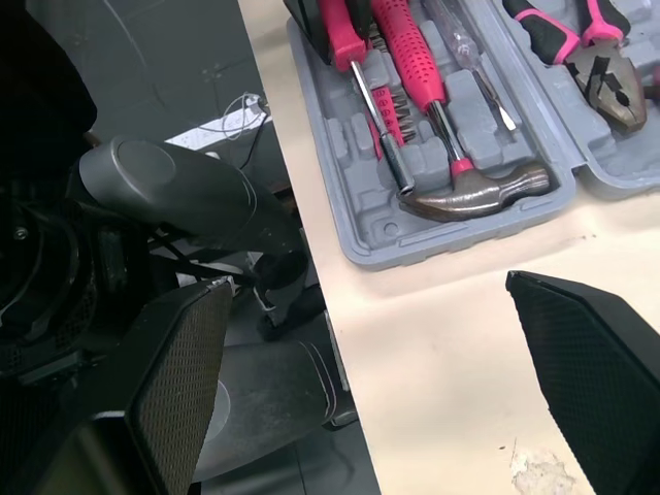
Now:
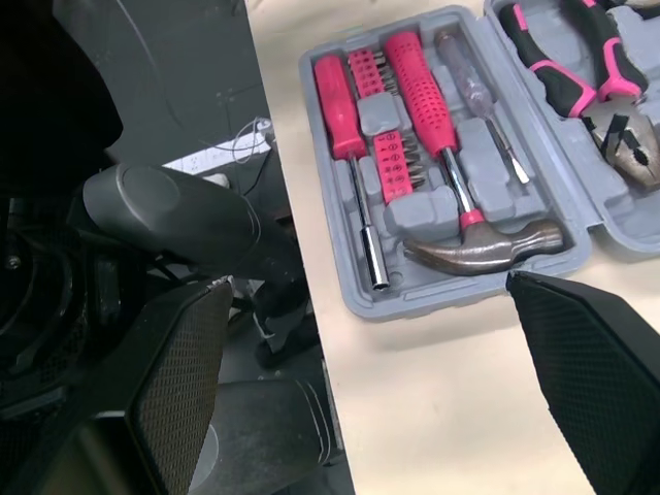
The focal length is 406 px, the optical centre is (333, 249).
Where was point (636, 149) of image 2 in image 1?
[618, 91]
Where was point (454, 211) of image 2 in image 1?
[444, 161]
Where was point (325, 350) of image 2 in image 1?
[327, 301]
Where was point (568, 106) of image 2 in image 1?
[553, 53]
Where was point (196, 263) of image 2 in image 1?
[195, 235]
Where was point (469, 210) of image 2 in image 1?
[459, 159]
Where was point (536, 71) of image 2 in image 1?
[521, 21]
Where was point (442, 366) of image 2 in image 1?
[439, 308]
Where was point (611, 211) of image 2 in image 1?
[594, 153]
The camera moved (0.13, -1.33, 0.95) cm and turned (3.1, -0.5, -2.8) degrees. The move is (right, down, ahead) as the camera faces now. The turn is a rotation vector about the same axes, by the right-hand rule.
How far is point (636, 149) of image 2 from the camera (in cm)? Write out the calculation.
In image 1: (618, 91)
Lens distortion: small
Corrected for the turn = (618, 91) rotated by (-3.1, 0.5, 2.8) degrees = (625, 129)
Parallax in y = 129 - 149 = -20 px
Pixels from centre = 129 - 249 = -120 px
Depth = (focal length × move down - pixels from centre × move ahead) / parallax = (406 × (-1.33) - (-120) × 0.95) / (-20) = (-539.98 - (-114)) / (-20) = -425.98 / (-20) = 21.3 cm
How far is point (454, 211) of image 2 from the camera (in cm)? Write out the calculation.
In image 1: (444, 161)
Lens distortion: small
Corrected for the turn = (444, 161) rotated by (-3.1, 0.5, 2.8) degrees = (450, 189)
Parallax in y = 189 - 211 = -22 px
Pixels from centre = 189 - 249 = -60 px
Depth = (focal length × move down - pixels from centre × move ahead) / parallax = (406 × (-1.33) - (-60) × 0.95) / (-22) = (-539.98 - (-57)) / (-22) = -482.98 / (-22) = 22.0 cm
